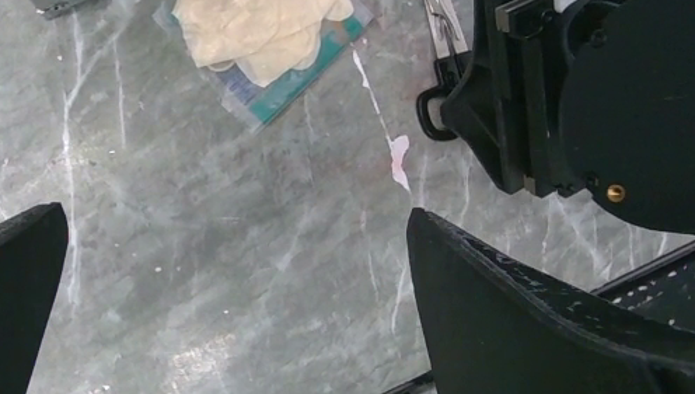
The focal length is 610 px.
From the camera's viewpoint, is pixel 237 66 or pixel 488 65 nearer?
pixel 488 65

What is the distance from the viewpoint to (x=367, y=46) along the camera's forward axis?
35.2cm

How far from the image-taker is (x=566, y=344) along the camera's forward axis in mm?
80

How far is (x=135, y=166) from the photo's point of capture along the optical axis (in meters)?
0.316

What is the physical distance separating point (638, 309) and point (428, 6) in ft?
0.756

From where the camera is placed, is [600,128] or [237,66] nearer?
[600,128]

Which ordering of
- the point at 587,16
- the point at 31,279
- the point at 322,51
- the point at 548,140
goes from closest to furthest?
1. the point at 31,279
2. the point at 587,16
3. the point at 548,140
4. the point at 322,51

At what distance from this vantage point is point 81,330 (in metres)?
0.312

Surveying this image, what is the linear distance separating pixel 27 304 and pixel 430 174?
0.905ft

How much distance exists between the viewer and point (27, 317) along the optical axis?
0.119 m

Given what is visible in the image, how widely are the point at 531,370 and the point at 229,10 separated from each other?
27.2 cm

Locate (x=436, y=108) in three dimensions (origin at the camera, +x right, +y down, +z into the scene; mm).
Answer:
(51, -53, 367)

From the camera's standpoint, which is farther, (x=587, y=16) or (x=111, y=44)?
(x=111, y=44)

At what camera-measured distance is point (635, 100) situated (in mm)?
156

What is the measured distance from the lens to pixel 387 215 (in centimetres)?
36.0

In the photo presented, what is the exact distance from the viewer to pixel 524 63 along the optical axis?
24.5 centimetres

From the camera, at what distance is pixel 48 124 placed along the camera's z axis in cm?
30.1

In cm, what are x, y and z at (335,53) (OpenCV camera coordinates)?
(-0.7, -8.1, 34.1)

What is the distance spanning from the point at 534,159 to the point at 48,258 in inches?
8.05

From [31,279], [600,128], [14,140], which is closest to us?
[31,279]

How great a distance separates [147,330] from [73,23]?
17.1 cm

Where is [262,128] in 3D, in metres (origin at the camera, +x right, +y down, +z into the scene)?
(-0.048, -0.038, 0.333)

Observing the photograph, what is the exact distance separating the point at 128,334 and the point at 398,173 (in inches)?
6.97
